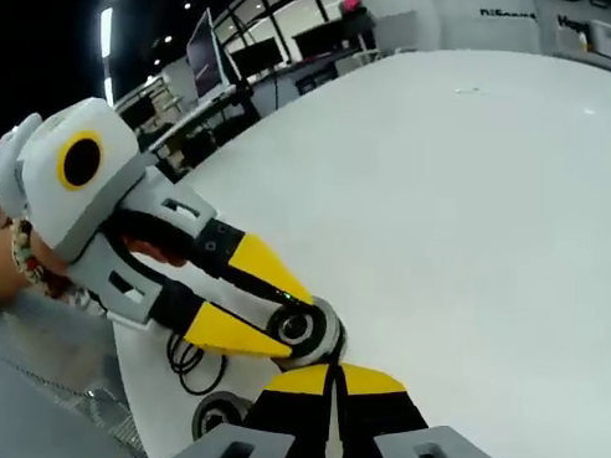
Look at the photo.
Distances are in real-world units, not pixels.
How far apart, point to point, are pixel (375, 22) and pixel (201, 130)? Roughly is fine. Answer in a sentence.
The actual distance between pixel (375, 22) and pixel (201, 130) is close to 2.6 m.
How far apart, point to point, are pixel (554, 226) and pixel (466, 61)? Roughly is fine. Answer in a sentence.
The actual distance between pixel (554, 226) and pixel (466, 61) is close to 0.7 m.
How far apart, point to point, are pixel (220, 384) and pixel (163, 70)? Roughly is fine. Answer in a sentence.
The actual distance between pixel (220, 384) and pixel (163, 70) is close to 5.8 m.
